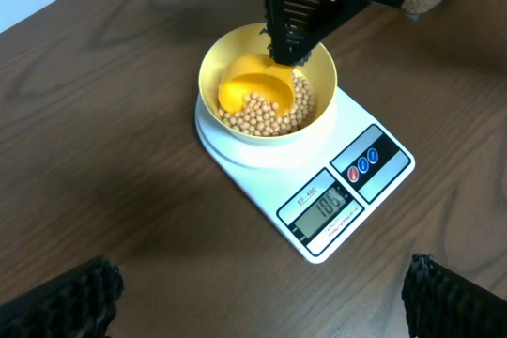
**Question:** Find the left/right offset of the white scale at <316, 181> relative to the tips of the gripper. Use mm. Number only. Positive means right.
**Answer:** +51

**Question:** how far r the fingers from the scoop
Use mm. Number only.
**Answer:** 179

**Question:** how far left-right is the bowl at <241, 42> relative to the hand
Use mm. Number only. Use signs: + is right.
**Answer:** -21

**Question:** Ignoring left-right and up-down, how far ahead of the fingers along the gripper's pointing direction is the bowl at <241, 42>? Use mm. Number only.
**Answer:** 241

